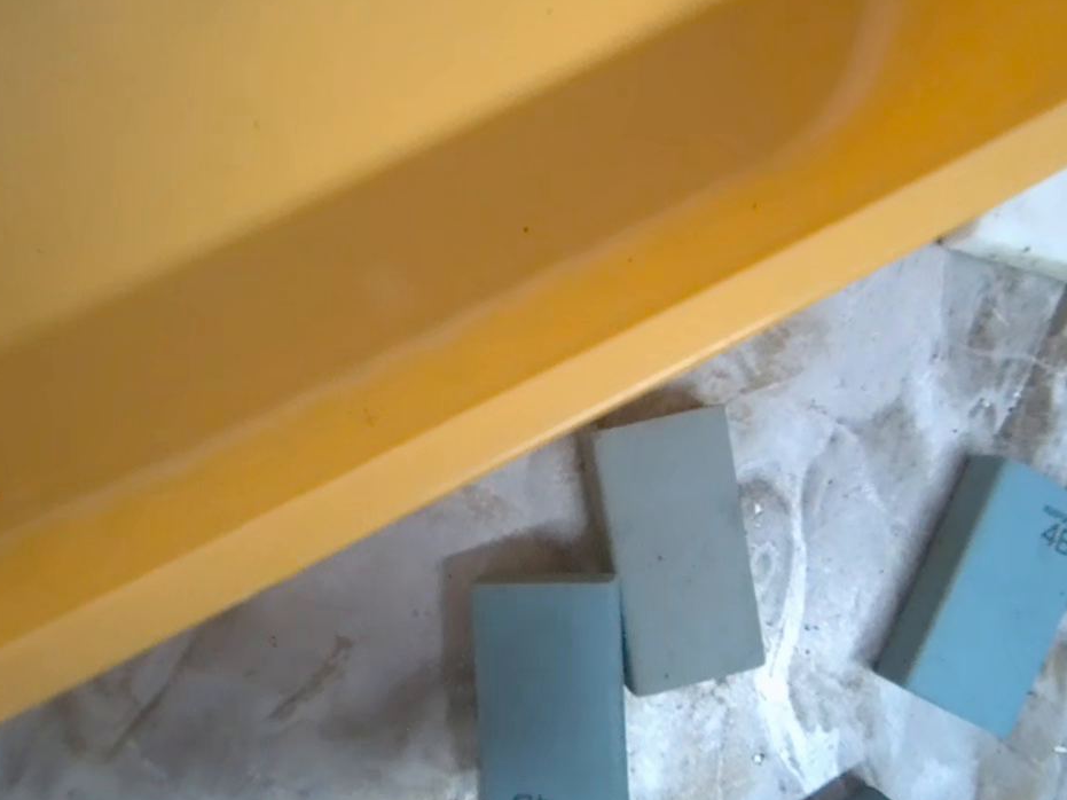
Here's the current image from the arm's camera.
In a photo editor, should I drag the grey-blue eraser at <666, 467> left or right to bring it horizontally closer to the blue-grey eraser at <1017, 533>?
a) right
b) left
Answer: a
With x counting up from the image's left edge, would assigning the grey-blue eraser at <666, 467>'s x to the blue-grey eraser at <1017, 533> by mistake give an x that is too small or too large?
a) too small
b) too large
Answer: a
